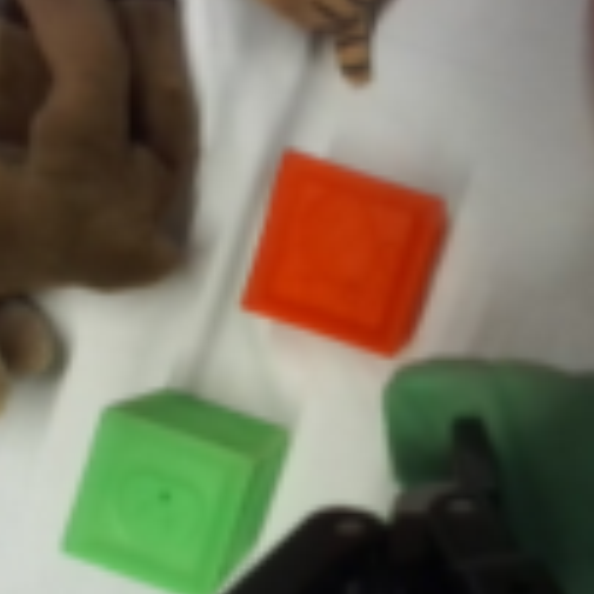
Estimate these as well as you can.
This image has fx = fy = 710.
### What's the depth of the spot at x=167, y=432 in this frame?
25.9 cm

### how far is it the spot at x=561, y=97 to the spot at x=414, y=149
6.1 cm

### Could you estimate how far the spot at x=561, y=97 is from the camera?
27.3 cm

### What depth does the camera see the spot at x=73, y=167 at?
26.5 cm

